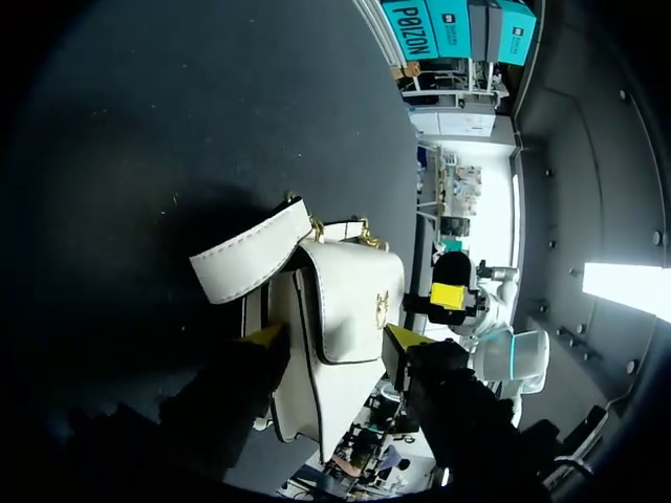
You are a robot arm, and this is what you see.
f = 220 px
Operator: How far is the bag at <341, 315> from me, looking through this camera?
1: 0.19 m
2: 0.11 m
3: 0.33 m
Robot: 2
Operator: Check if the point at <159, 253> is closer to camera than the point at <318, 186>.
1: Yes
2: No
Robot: 1
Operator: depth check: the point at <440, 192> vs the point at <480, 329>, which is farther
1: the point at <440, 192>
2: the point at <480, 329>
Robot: 1
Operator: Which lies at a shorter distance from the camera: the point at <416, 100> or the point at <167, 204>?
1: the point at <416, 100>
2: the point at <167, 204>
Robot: 2
